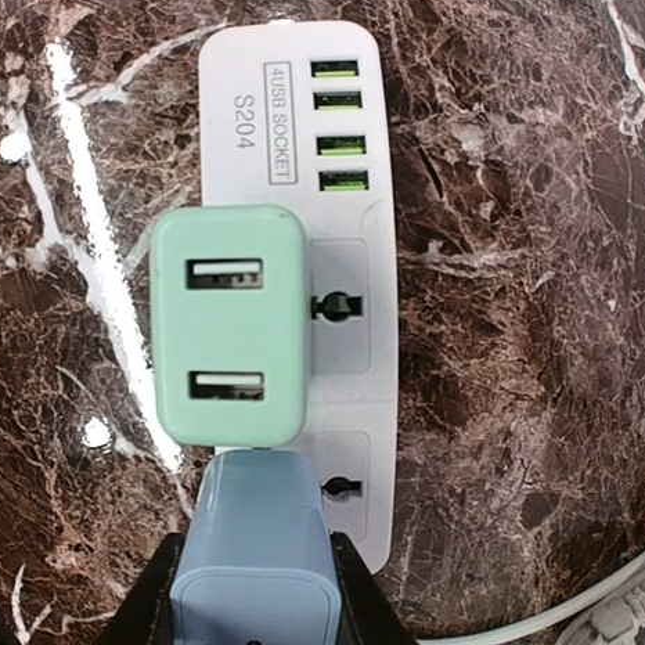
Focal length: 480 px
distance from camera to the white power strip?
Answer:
11.4 cm.
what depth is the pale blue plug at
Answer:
7.7 cm.
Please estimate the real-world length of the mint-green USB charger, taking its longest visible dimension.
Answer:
3.9 cm.
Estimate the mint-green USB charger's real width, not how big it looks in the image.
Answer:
2.5 cm.
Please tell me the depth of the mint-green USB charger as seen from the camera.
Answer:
7.4 cm.
